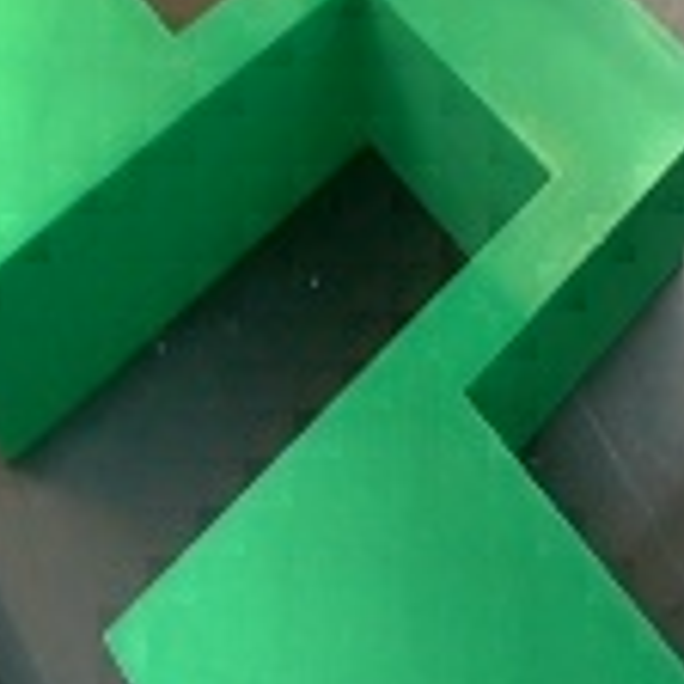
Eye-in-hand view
As far as I can tell, the point at (497, 271) is 0.123 m from the camera.
Of the point at (522, 351) and the point at (119, 302), the lower depth value goes to the point at (522, 351).
The point at (595, 369) sits 0.150 m from the camera.
A string stretched from the point at (497, 271) to the point at (595, 369) would measure 0.035 m.
The point at (210, 381) is at a depth of 0.155 m.
The point at (522, 351) and the point at (119, 302) are 0.061 m apart.
